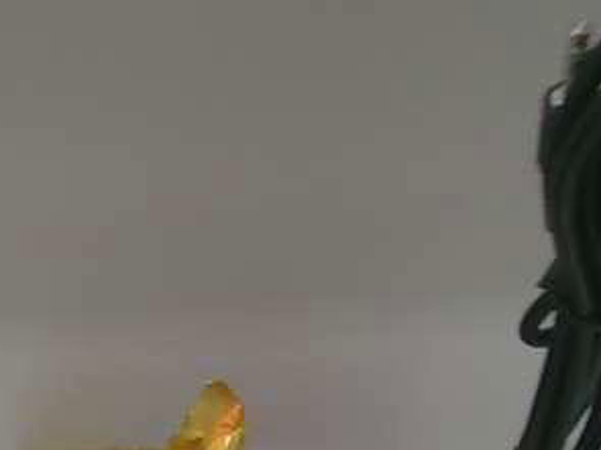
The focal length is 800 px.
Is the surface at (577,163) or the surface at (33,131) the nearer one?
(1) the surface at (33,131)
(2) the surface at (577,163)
(2) the surface at (577,163)
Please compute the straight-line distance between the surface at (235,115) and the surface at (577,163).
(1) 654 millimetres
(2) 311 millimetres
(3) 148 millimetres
(2) 311 millimetres
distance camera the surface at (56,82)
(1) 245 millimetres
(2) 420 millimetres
(2) 420 millimetres
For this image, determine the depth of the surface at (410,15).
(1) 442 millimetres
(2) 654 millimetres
(1) 442 millimetres
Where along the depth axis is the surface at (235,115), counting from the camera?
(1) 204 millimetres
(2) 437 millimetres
(2) 437 millimetres
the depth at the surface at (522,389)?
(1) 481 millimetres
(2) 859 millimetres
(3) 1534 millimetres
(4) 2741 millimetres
(1) 481 millimetres
